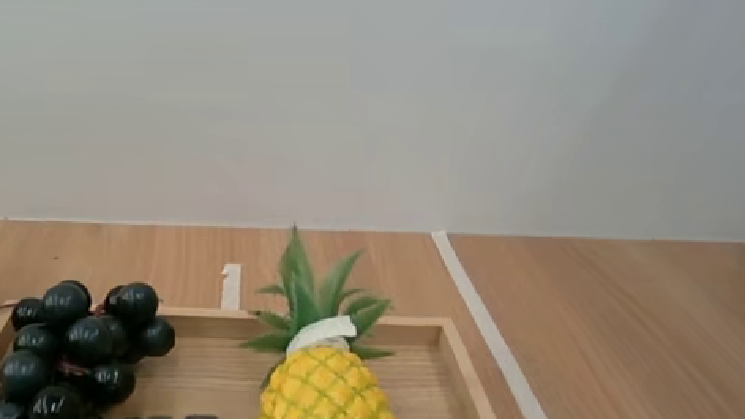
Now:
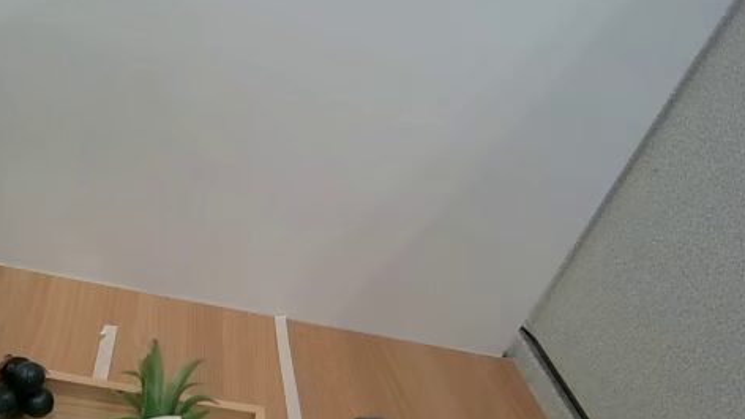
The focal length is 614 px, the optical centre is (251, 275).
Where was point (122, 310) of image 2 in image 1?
[243, 248]
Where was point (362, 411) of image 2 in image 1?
[581, 321]
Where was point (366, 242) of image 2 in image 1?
[537, 109]
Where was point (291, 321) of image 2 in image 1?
[453, 235]
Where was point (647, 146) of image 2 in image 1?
out of view
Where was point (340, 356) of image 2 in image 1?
[527, 263]
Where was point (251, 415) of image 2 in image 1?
[436, 329]
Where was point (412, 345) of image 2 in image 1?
[618, 242]
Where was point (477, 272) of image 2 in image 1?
[697, 124]
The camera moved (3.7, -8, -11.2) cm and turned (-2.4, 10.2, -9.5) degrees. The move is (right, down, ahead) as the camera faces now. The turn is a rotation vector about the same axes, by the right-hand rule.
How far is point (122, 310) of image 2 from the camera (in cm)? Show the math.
In image 1: (243, 248)
Lens distortion: small
Corrected for the turn = (243, 248) rotated by (2.4, -10.2, 9.5) degrees = (139, 211)
Disparity in y = 211 - 310 = -99 px
Pixels from centre = 211 - 275 = -64 px
Depth = (focal length × move down - pixels from centre × move ahead) / disparity = (614 × (-8) - (-64) × (-11.2)) / (-99) = (-4912 - 716.8) / (-99) = -5628.8 / (-99) = 56.9 cm
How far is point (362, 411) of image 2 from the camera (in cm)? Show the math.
In image 1: (581, 321)
Lens distortion: small
Corrected for the turn = (581, 321) rotated by (2.4, -10.2, 9.5) degrees = (442, 334)
Disparity in x = 442 - 362 = 80 px
Pixels from centre = 442 - 251 = 191 px
Depth = (focal length × move right - pixels from centre × move ahead) / disparity = (614 × 3.7 - 191 × (-11.2)) / 80 = (2271.8 - (-2139.2)) / 80 = 4411 / 80 = 55.1 cm
